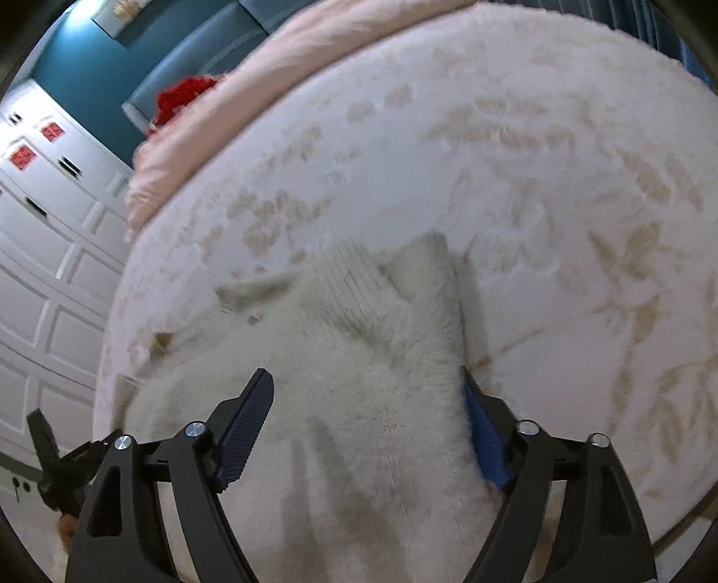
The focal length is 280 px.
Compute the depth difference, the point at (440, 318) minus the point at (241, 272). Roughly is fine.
-131 mm
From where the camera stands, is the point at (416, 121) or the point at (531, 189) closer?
the point at (531, 189)
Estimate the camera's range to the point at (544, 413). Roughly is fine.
104 mm
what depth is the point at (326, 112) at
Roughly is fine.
395 mm
